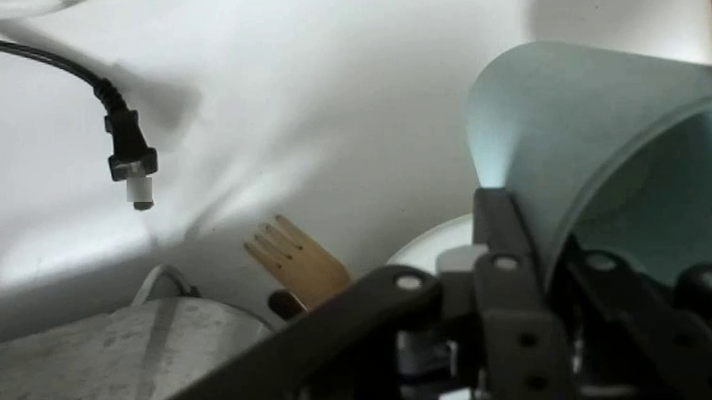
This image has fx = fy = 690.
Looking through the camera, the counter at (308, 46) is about 11.6 in away.
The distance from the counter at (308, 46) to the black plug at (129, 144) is 3.3 in.
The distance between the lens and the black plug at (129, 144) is 11.2 in.
